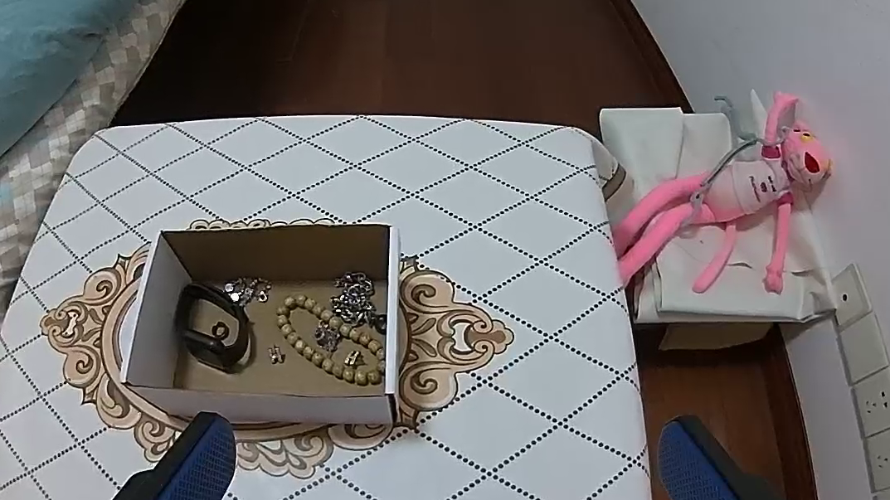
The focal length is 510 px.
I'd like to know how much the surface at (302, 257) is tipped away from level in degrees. approximately 86°
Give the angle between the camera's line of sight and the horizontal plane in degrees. approximately 57°
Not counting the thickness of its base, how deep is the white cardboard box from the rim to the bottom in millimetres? approximately 69 millimeters
